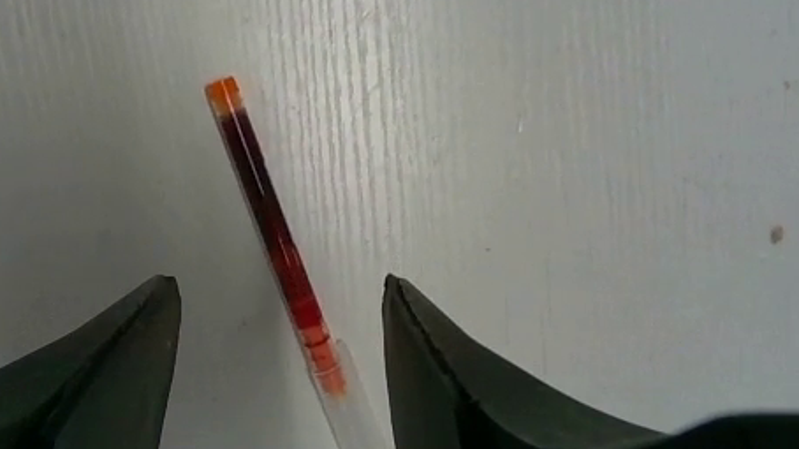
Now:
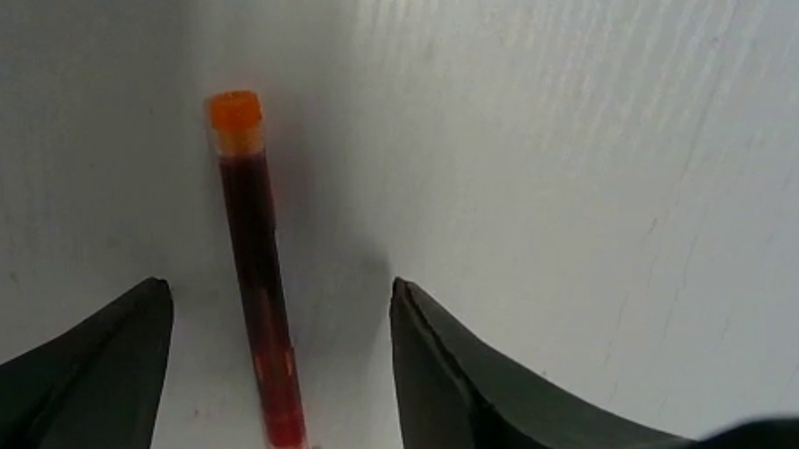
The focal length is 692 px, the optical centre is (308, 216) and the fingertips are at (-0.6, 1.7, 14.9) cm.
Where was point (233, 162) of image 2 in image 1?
[226, 118]
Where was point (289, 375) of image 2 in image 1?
[299, 268]
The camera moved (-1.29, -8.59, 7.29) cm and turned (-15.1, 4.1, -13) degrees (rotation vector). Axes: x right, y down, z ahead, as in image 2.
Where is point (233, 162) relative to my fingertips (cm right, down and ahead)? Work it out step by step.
In image 1: (226, 118)
Lens distortion: small
With the camera's turn undone = (226, 118) rotated by (15.1, -4.1, 13) degrees = (215, -105)
Shift in y = -105 - 162 = -267 px
Pixels from centre = -105 - 216 = -321 px
Depth = (focal length * move down - pixels from centre * move ahead) / shift = (692 * (-8.59) - (-321) * 7.29) / (-267) = (-5944.28 - (-2340.09)) / (-267) = -3604.19 / (-267) = 13.5 cm
Right of the camera = (x - centre x) * depth / focal length = (233 - 308) * 13.5 / 692 = -1.5 cm
Down from the camera = (y - centre y) * depth / focal length = (162 - 216) * 13.5 / 692 = -1.1 cm
From the fingertips = (right, down, depth) - fingertips = (-1.5, -1.1, 13.5) - (-0.6, 1.7, 14.9) = (-0.9, -2.8, -1.4) cm
If I closed now, would that point be between the fingertips? no
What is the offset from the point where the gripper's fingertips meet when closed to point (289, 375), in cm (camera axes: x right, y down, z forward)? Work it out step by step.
In image 1: (299, 268)
Lens distortion: small
With the camera's turn undone = (299, 268) rotated by (15.1, -4.1, 13) degrees = (258, 76)
Shift in y = 76 - 375 = -299 px
Pixels from centre = 76 - 216 = -140 px
Depth = (focal length * move down - pixels from centre * move ahead) / shift = (692 * (-8.59) - (-140) * 7.29) / (-299) = (-5944.28 - (-1020.6)) / (-299) = -4923.68 / (-299) = 16.5 cm
Right of the camera = (x - centre x) * depth / focal length = (289 - 308) * 16.5 / 692 = -0.5 cm
Down from the camera = (y - centre y) * depth / focal length = (375 - 216) * 16.5 / 692 = 3.8 cm
From the fingertips = (right, down, depth) - fingertips = (-0.5, 3.8, 16.5) - (-0.6, 1.7, 14.9) = (0.1, 2.1, 1.6) cm
If I closed now, would that point be between the fingertips? no
